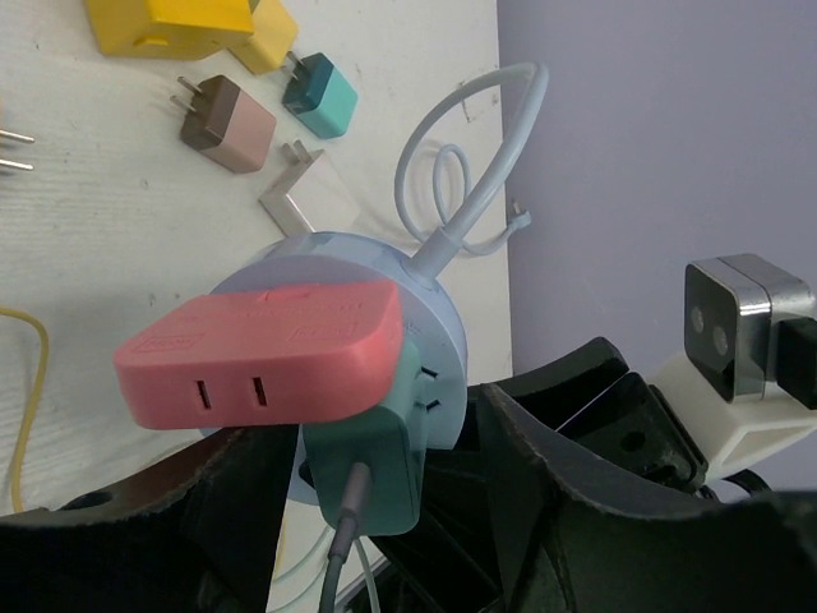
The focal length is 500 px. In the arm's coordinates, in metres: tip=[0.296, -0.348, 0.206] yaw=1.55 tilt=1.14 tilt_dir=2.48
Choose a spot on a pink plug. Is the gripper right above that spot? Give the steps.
Pink plug: pixel (262, 351)
Where the gripper would land: (389, 392)
Error right in the image: about -0.049 m
Error up in the image: about 0.017 m
Image right, in the arm's axes = (cos(yaw), sin(yaw)) = (cos(1.55), sin(1.55)) = (0.021, 1.000)
Image up, in the arm's axes = (-sin(yaw), cos(yaw)) = (-1.000, 0.021)
Move = error right * image right + error up * image up = -0.049 * (0.021, 1.000) + 0.017 * (-1.000, 0.021) = (-0.018, -0.049) m
Target = tip + move = (0.296, -0.348) + (-0.018, -0.049) = (0.278, -0.397) m
Length of the move = sqrt((-0.018)^2 + (-0.049)^2) = 0.052 m
Lined up (within 0.02 m)? 0.052 >= 0.02, so no
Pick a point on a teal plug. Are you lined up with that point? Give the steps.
Teal plug: pixel (396, 466)
Where the gripper would land: (389, 392)
Error right in the image: about -0.016 m
Error up in the image: about -0.014 m
Image right, in the arm's axes = (cos(yaw), sin(yaw)) = (cos(1.55), sin(1.55)) = (0.021, 1.000)
Image up, in the arm's axes = (-sin(yaw), cos(yaw)) = (-1.000, 0.021)
Move = error right * image right + error up * image up = -0.016 * (0.021, 1.000) + (-0.014) * (-1.000, 0.021) = (0.014, -0.016) m
Target = tip + move = (0.296, -0.348) + (0.014, -0.016) = (0.310, -0.364) m
Length of the move = sqrt(0.014^2 + (-0.016)^2) = 0.021 m
Lined up (within 0.02 m)? 0.021 >= 0.02, so no
